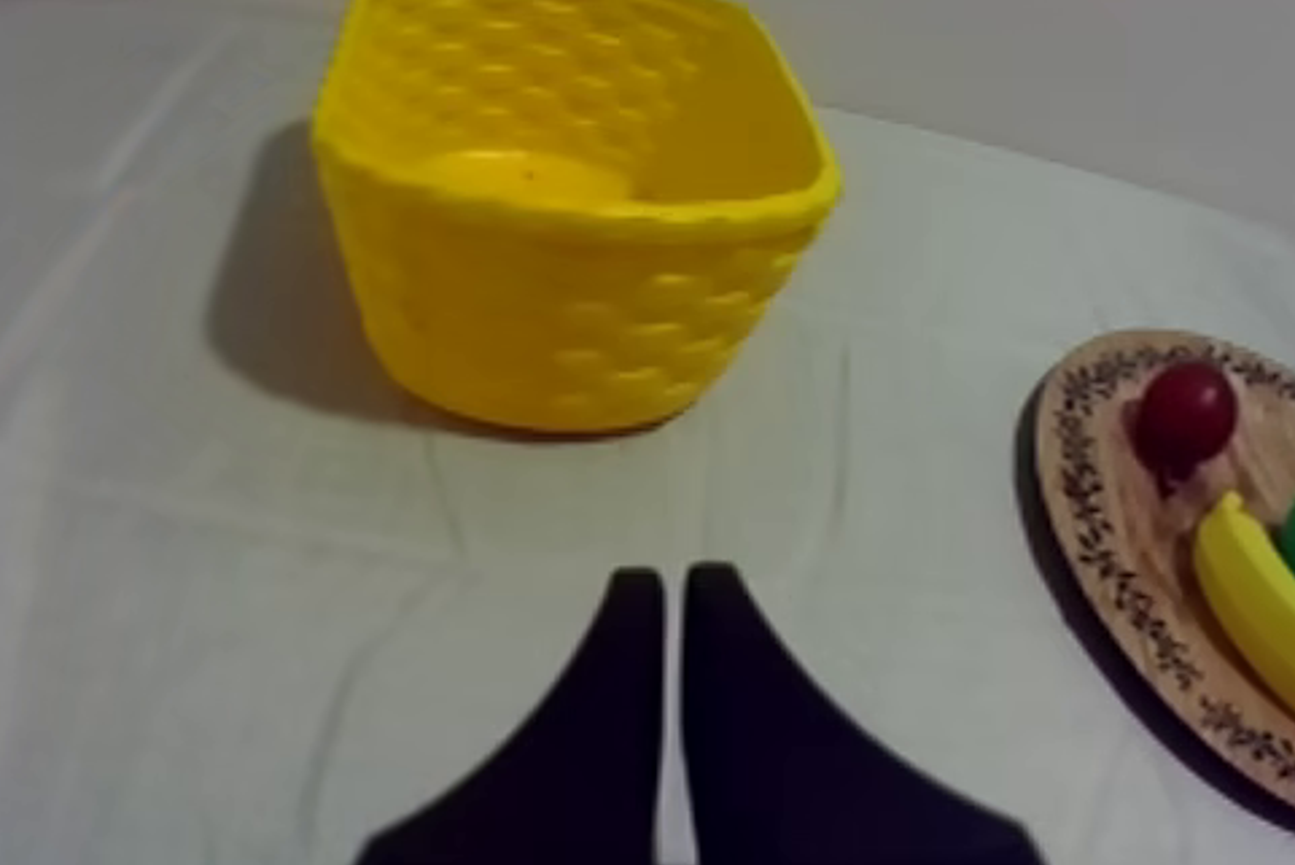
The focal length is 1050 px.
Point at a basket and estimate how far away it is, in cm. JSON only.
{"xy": [577, 165], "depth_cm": 54.4}
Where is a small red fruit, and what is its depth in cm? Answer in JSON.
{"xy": [1185, 419], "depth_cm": 45.0}
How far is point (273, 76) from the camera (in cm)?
57.5
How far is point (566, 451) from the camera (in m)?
0.402
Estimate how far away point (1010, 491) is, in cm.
44.2
